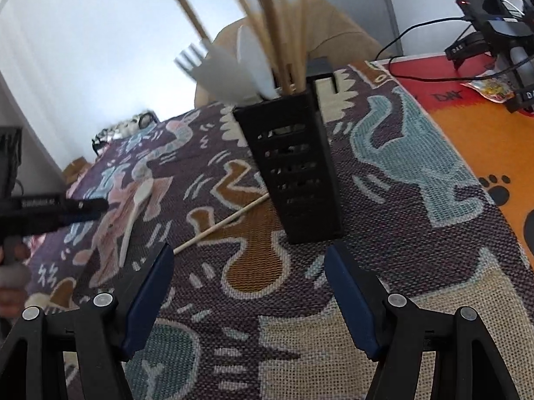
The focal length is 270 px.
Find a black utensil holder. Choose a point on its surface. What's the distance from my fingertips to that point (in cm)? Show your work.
Where the fingertips would meet: at (249, 251), depth ≈ 12.9 cm
Black utensil holder: at (283, 130), depth ≈ 15.1 cm
Forward = object depth - fingertip depth = 15.1 - 12.9 = 2.2 cm
Right of the fingertips ≈ 1.9 cm
Down from the fingertips ≈ -6.3 cm
Total distance = sqrt(forward^2 + right^2 + down^2) = sqrt(2.2^2 + 1.9^2 + (-6.3)^2) = 6.9 cm
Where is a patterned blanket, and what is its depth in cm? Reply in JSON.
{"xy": [249, 354], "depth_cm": 15.2}
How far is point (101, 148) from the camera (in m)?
2.028
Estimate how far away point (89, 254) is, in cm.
31.1
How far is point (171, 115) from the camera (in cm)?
202.5
